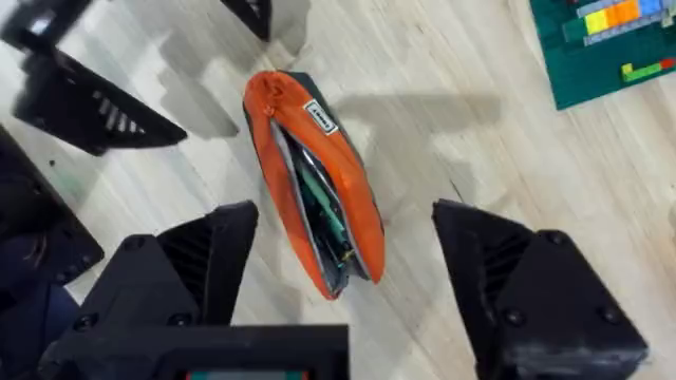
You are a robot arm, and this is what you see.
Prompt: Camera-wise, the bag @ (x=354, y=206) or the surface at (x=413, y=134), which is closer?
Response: the bag @ (x=354, y=206)

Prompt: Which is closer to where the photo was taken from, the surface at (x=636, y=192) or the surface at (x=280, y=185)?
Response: the surface at (x=280, y=185)

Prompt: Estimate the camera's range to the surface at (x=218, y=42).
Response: about 40.3 centimeters

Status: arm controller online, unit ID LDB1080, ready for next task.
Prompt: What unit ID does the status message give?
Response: The unit ID is LDB1080.

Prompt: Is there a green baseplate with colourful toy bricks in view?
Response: Yes, part of a green baseplate with colourful bricks is at the top right.

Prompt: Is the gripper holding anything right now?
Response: No, the gripper's jaws are open and nothing is between their tips.

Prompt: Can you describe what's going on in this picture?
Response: An orange and grey zip pouch lies open on a pale wooden surface, with some pens or similar items showing inside. Black gripper parts reach in from the bottom, and more dark equipment is on the left. A green board with colourful toy bricks peeks in at the top right corner.

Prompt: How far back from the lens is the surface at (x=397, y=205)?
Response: about 42.7 centimeters

